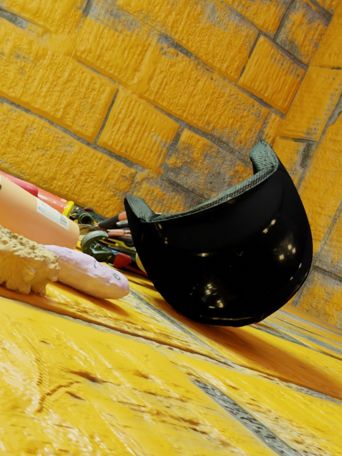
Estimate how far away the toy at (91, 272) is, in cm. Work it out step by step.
Edge pixels: (43, 246), (129, 286)
Real size ≈ 10.2 cm
Size in pixels = √((129 - 43)² + (286 - 246)²) = 95 px
Focal length ≈ 580 px
Distance from the camera = focal length × real size / size in pixels = 580 × 10.2 / 95 = 62.3 cm
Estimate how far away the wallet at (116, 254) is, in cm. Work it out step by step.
Edge pixels: (91, 249), (135, 260)
Real size ≈ 8.5 cm
Size in pixels = √((135 - 91)² + (260 - 249)²) = 45 px
Distance from the camera = focal length × real size / size in pixels = 580 × 8.5 / 45 = 109.6 cm
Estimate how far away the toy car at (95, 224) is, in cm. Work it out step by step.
Edge pixels: (69, 213), (128, 227)
Real size ≈ 10.9 cm
Size in pixels = √((128 - 69)² + (227 - 213)²) = 61 px
Distance from the camera = focal length × real size / size in pixels = 580 × 10.9 / 61 = 103.6 cm
